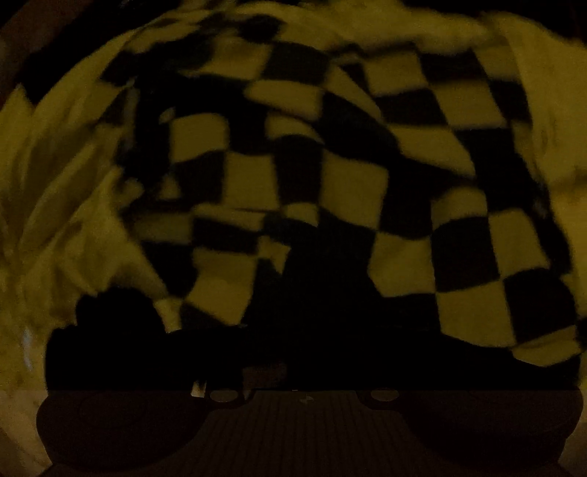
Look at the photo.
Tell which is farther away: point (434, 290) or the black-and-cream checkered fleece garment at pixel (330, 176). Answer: The black-and-cream checkered fleece garment at pixel (330, 176).
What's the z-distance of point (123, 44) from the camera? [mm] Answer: Approximately 223 millimetres.
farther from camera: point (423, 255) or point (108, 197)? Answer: Point (108, 197).
